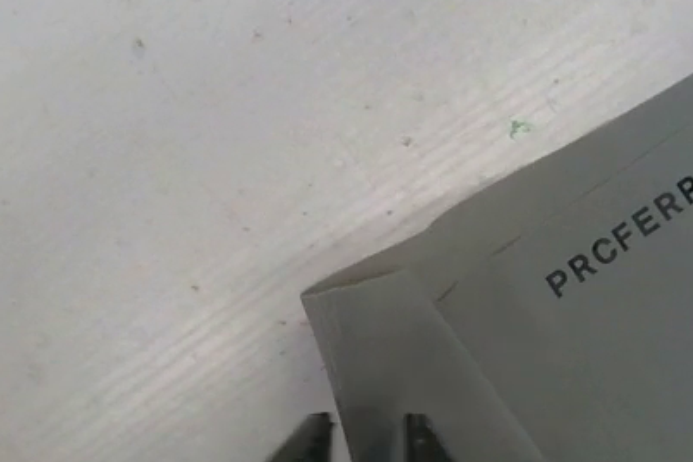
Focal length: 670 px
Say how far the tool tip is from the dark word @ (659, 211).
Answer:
11.1 cm
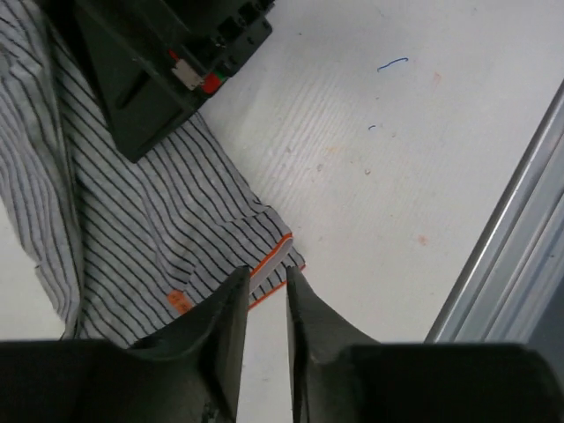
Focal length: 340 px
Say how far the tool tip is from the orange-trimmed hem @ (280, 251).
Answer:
8.0 cm
